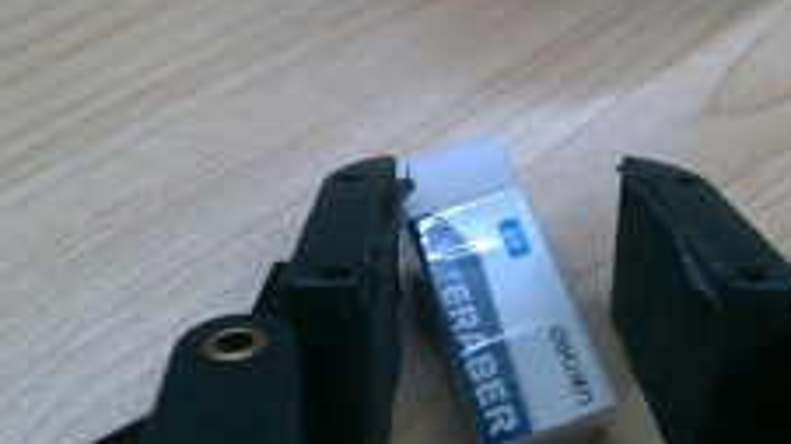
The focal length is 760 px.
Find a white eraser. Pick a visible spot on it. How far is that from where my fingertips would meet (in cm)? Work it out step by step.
Where the fingertips would meet: pixel (503, 222), depth ≈ 11.2 cm
White eraser: pixel (523, 361), depth ≈ 9.0 cm
Ahead = object depth - fingertip depth = 9.0 - 11.2 = -2.2 cm
Right of the fingertips ≈ 0.0 cm
Down from the fingertips ≈ 1.5 cm
Distance = sqrt(ahead^2 + right^2 + down^2) = sqrt((-2.2)^2 + 0.0^2 + 1.5^2) = 2.7 cm
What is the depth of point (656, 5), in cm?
14.1
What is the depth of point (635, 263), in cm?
8.8
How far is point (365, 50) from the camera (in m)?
0.136
